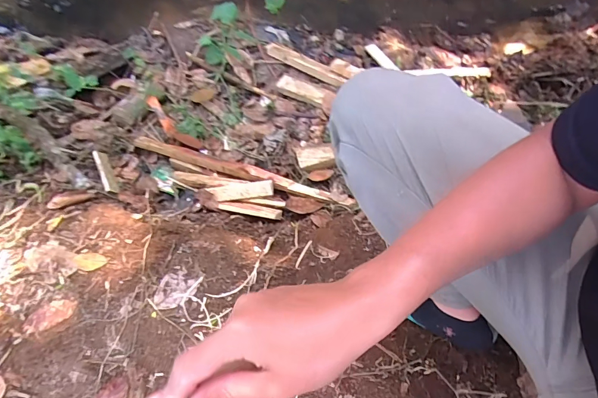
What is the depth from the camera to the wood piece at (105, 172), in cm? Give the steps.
Opposite edges: (99, 151), (113, 194)
True span across the line of sight ≈ 12.9 cm
Span in pixels = sqrt((113 - 99)^2 + (194 - 151)^2) = 45 px
Focal length ≈ 370 px
Distance = focal length * true span / span in pixels = 370 * 12.9 / 45 = 106.1 cm
